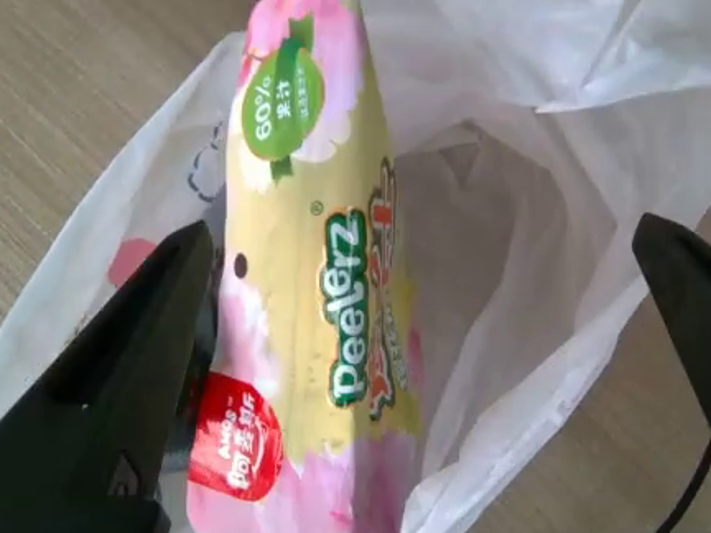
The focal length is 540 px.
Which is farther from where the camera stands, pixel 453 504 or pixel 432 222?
pixel 432 222

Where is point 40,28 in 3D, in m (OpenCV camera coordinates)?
(-0.183, -0.138, 0.320)

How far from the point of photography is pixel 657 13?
143 mm

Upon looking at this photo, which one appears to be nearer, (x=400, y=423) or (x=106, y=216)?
(x=400, y=423)

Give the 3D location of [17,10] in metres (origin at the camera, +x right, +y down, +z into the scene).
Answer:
(-0.197, -0.149, 0.321)

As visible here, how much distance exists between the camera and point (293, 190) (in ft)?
0.471

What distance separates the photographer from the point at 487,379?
10.97 inches

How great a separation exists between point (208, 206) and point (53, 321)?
8.0cm

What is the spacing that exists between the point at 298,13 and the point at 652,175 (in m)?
0.154

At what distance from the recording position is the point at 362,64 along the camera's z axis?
0.466 ft

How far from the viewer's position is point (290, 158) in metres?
0.144

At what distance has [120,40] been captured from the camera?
12.59 inches

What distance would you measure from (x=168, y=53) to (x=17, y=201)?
0.118m

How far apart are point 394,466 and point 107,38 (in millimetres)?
297

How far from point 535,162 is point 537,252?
0.166 feet

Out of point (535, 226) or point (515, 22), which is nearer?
point (515, 22)

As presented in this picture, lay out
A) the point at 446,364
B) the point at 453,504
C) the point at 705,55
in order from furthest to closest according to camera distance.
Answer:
the point at 446,364
the point at 453,504
the point at 705,55

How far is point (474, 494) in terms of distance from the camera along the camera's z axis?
19.6 centimetres

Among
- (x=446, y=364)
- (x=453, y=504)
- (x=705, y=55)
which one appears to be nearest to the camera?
(x=705, y=55)

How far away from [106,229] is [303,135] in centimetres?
11.2

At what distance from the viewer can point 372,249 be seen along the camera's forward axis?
144mm

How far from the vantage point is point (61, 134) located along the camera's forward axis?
30.8 cm

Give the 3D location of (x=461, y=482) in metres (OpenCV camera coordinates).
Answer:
(0.039, 0.080, 0.199)
